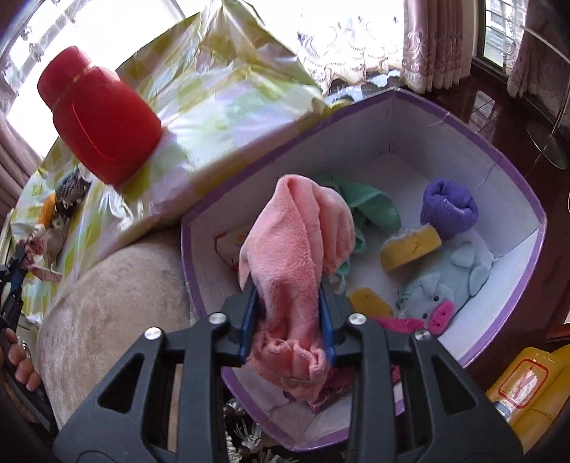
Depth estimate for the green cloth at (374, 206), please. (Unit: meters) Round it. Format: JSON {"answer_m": 0.23}
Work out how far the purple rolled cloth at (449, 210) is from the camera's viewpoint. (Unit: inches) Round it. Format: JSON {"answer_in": 7}
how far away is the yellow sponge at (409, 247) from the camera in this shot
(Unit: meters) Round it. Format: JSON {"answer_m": 0.20}
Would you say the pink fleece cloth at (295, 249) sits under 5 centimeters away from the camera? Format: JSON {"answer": false}
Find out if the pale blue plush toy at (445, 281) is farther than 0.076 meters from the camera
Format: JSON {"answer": true}
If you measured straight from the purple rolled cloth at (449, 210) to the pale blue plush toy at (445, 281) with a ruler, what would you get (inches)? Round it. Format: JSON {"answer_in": 3}
